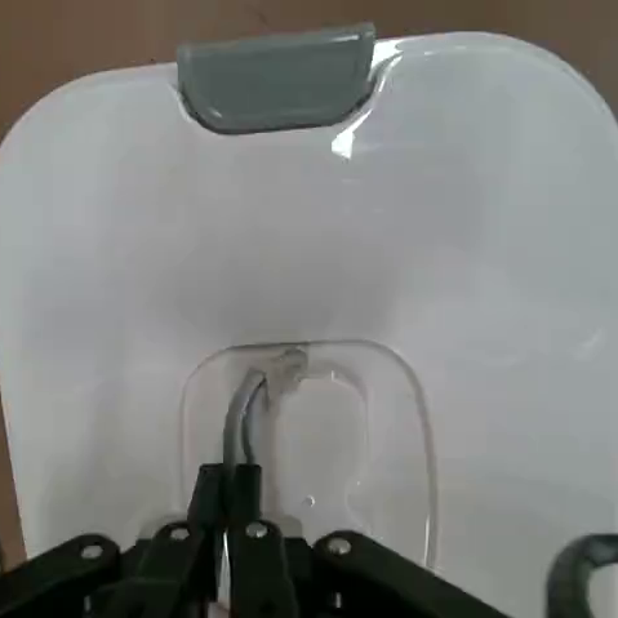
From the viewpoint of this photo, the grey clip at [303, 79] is 6.0 inches away.
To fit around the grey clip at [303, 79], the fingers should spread 1.1 inches.
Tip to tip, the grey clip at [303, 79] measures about 2.3 inches.
